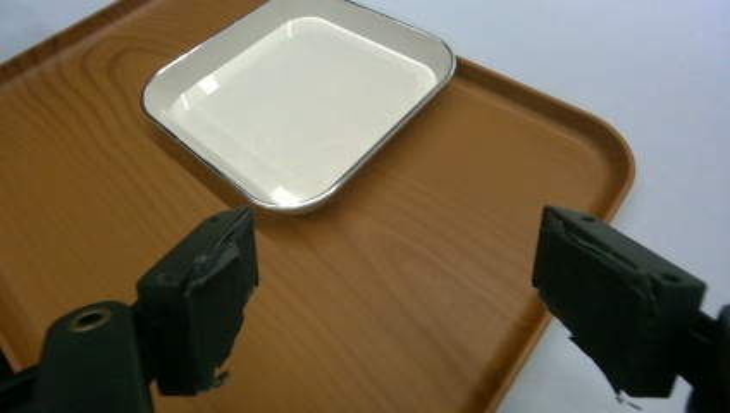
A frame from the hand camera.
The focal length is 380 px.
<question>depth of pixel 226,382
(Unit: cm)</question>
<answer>It's roughly 15.5 cm from the lens.</answer>
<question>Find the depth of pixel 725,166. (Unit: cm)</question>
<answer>Somewhere near 18.9 cm.</answer>
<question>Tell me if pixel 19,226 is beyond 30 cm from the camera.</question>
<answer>No.</answer>
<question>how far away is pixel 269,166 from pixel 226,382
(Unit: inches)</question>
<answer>I get 4.4 in.</answer>
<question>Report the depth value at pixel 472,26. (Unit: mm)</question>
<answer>I'd estimate 263 mm.</answer>
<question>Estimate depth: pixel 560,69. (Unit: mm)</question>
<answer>Somewhere near 233 mm.</answer>
